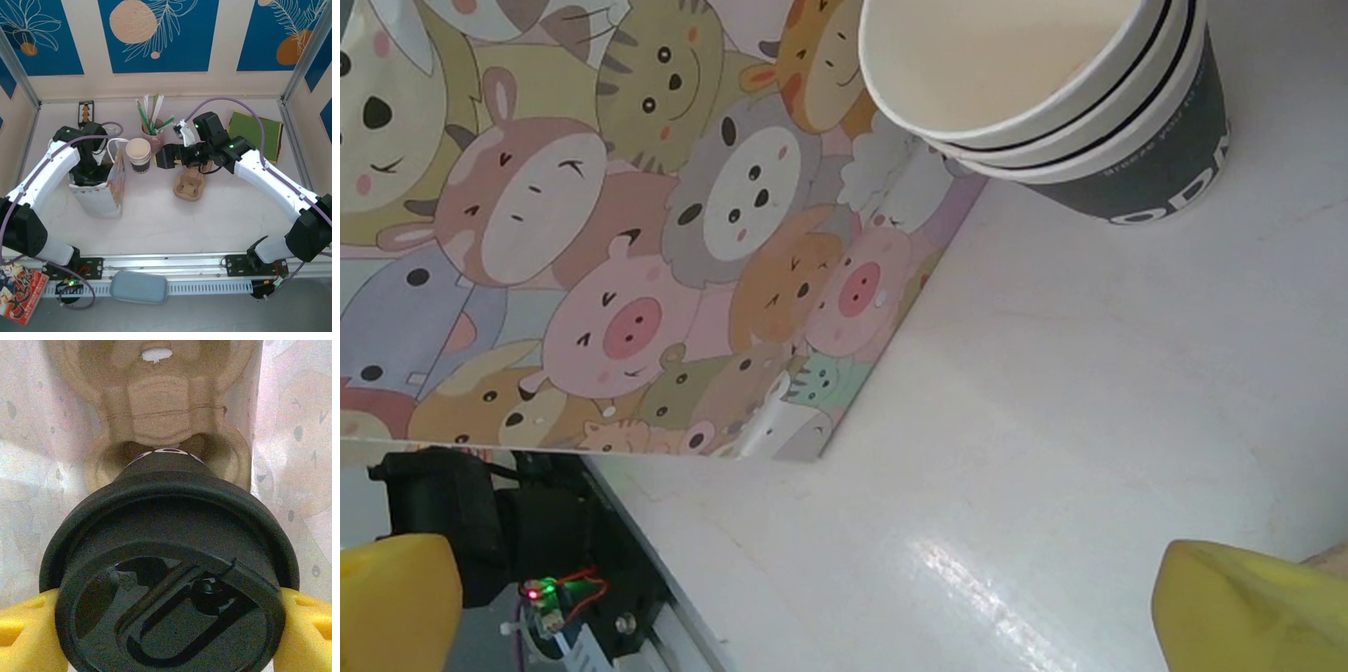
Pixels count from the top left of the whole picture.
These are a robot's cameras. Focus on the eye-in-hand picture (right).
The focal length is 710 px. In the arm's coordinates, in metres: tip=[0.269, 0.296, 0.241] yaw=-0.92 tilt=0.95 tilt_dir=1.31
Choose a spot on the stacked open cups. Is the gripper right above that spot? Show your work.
Stacked open cups: at (1053, 49)
Where the gripper would land: (1197, 517)
Gap right in the image ≈ -0.011 m
Gap up in the image ≈ 0.159 m
Image right, in the arm's axes = (cos(yaw), sin(yaw)) = (cos(-0.92), sin(-0.92)) = (0.606, -0.796)
Image up, in the arm's axes = (-sin(yaw), cos(yaw)) = (0.796, 0.606)
Move = gap right × image right + gap up × image up = -0.011 × (0.606, -0.796) + 0.159 × (0.796, 0.606) = (0.120, 0.105) m
Goal = tip + move = (0.269, 0.296) + (0.120, 0.105) = (0.389, 0.401) m
Distance to move = √(0.120² + 0.105²) = 0.159 m
Lined up (within 0.02 m)? 0.159 ≥ 0.02, so no
